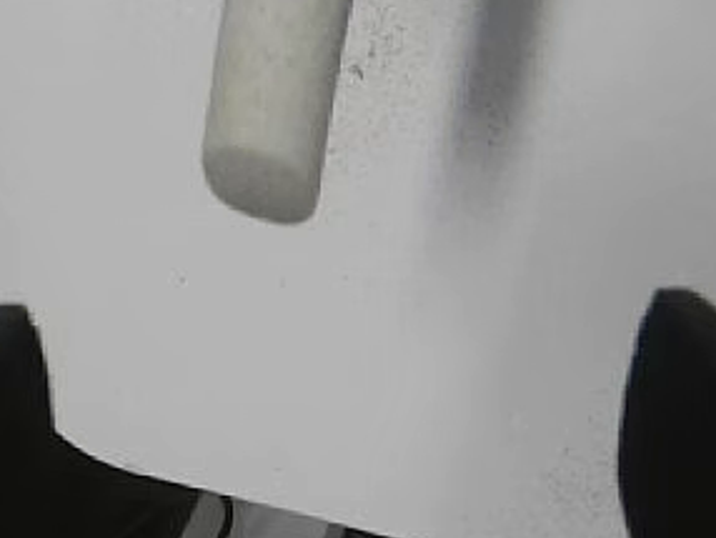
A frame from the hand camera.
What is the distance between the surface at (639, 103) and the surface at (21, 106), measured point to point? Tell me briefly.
It comes to 0.17 m.
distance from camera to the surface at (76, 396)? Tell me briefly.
0.36 m from the camera.
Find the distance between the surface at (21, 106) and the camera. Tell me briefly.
It's about 0.34 m away.
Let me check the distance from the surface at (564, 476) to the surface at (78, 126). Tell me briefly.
That's roughly 0.17 m.
